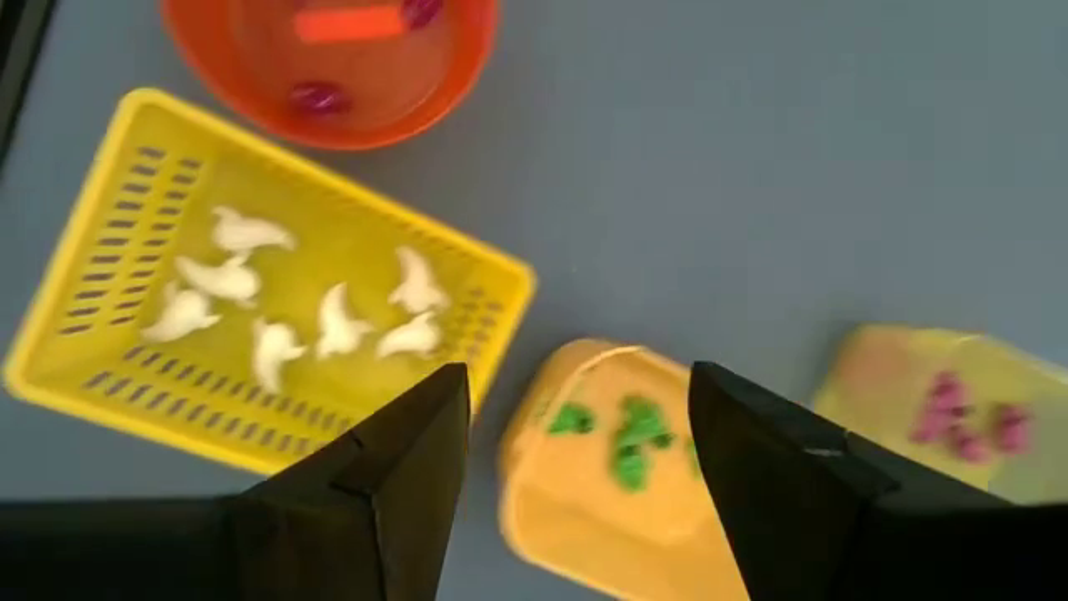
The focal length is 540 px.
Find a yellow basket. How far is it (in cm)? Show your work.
Position in the image: (172, 391)
Opposite edges: (210, 458), (335, 176)
Apparent size = √((335 − 210)² + (458 − 176)²) = 308 px
Physical size ≈ 11.3 cm
Distance from the camera = focal length × physical size / apparent size = 540 × 11.3 / 308 = 19.8 cm
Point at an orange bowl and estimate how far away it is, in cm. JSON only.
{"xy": [406, 75], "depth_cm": 24.3}
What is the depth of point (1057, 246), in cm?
35.1
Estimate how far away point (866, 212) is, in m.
0.313
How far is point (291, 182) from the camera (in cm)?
23.2
